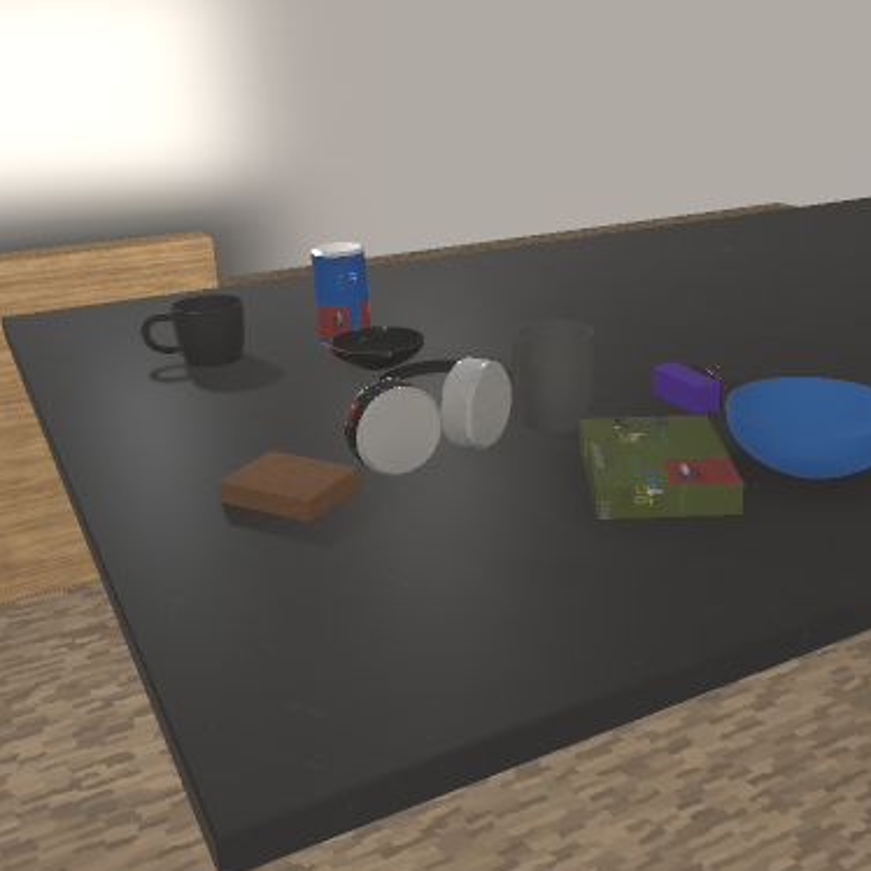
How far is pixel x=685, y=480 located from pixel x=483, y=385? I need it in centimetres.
22 centimetres
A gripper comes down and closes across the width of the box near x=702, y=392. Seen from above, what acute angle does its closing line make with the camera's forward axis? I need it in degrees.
66 degrees
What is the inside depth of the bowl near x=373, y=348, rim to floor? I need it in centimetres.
3 centimetres
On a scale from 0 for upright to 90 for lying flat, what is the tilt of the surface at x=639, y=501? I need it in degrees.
0 degrees
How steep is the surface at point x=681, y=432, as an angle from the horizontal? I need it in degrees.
0 degrees
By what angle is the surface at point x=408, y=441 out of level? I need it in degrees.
90 degrees
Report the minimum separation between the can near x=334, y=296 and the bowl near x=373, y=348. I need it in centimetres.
2 centimetres
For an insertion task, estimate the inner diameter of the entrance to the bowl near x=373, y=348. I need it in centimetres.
11 centimetres
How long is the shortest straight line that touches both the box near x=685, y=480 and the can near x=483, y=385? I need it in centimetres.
8 centimetres
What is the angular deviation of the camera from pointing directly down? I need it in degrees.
68 degrees
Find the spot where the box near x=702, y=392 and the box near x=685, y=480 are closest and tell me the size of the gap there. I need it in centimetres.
8 centimetres
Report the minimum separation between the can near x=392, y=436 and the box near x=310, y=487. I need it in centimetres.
1 centimetre
